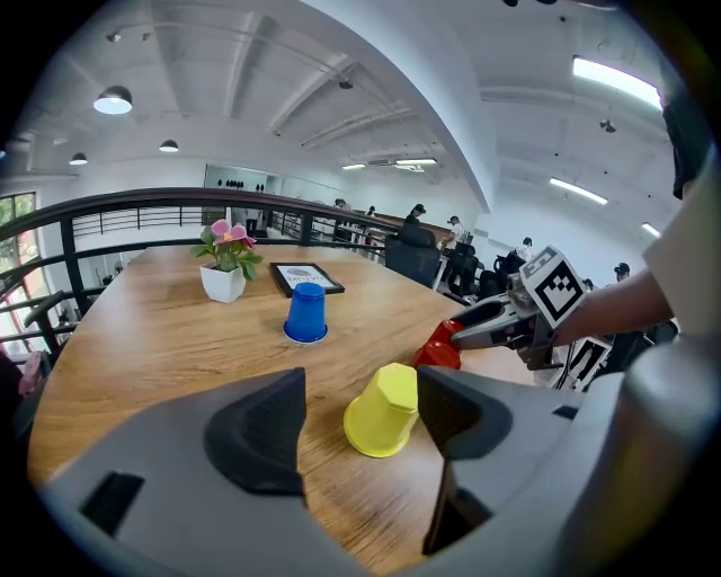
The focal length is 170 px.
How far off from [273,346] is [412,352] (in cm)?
23.0

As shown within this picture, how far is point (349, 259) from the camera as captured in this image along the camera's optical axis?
80.0 cm

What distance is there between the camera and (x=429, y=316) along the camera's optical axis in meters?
0.437

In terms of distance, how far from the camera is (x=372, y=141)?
371.7 cm

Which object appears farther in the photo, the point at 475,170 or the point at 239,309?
the point at 475,170

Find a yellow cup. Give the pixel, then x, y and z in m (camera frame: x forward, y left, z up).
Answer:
(383, 415), at (0.113, -0.018, -0.100)

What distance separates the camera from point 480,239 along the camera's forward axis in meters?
3.729

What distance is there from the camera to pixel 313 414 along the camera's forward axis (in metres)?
0.150

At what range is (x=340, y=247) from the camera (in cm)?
115.0

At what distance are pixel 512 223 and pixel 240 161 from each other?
7396 mm

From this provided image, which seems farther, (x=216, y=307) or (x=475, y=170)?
(x=475, y=170)

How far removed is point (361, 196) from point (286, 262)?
5.862 m

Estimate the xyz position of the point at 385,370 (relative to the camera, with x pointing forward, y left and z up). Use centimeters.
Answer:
(13.8, -2.2, -7.3)

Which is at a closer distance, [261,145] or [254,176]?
[261,145]

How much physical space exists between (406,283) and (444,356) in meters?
0.507

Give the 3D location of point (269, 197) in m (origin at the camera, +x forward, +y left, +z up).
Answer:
(0.702, 0.433, 0.426)

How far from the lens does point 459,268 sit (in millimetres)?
2226

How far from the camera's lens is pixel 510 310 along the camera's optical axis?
18.8cm
